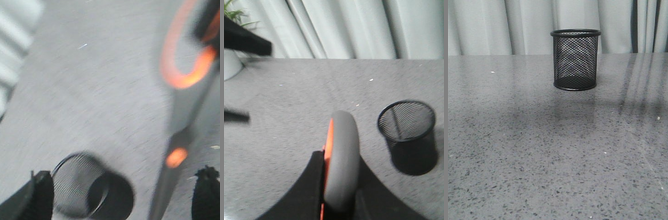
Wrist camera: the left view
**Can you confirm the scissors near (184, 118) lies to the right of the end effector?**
yep

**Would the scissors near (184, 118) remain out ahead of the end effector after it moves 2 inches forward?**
yep

